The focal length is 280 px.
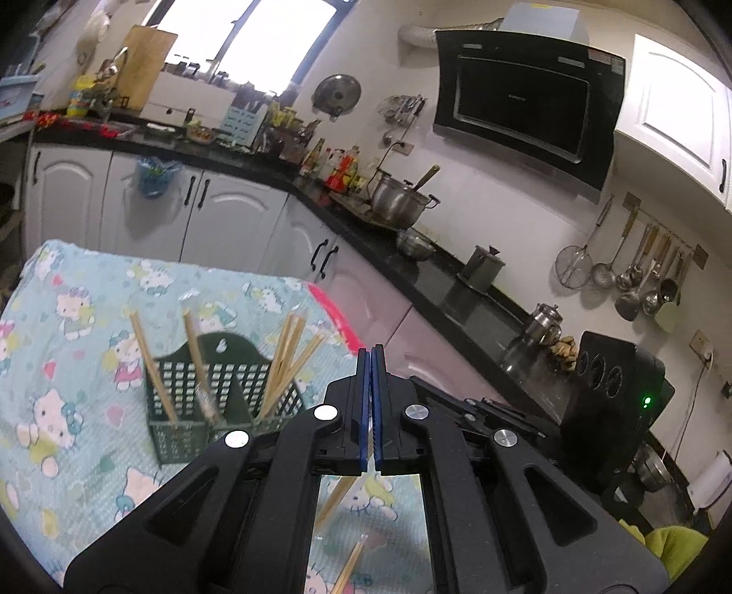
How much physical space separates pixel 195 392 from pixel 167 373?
0.140 feet

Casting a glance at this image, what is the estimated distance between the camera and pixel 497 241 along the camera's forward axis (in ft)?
3.54

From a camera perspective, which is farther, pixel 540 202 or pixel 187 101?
pixel 187 101

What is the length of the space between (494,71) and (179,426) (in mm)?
1399

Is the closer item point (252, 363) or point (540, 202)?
point (252, 363)

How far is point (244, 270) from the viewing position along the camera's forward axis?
1.28 metres

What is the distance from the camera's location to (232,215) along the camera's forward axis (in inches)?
42.64

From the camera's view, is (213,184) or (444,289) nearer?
(444,289)

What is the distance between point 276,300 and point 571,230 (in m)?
1.04

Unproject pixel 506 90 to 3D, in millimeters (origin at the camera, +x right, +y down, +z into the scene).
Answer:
(576, -820, 828)

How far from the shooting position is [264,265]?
1.31 metres

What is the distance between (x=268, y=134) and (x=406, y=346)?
138.0 centimetres

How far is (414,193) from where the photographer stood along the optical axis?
3.331 ft

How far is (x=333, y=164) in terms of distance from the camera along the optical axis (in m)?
1.47

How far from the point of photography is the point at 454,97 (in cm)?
105.3

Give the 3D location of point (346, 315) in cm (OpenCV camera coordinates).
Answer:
(-5.8, 7.6, 86.2)

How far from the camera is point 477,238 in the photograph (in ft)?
3.75

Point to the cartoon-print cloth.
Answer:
(69, 343)
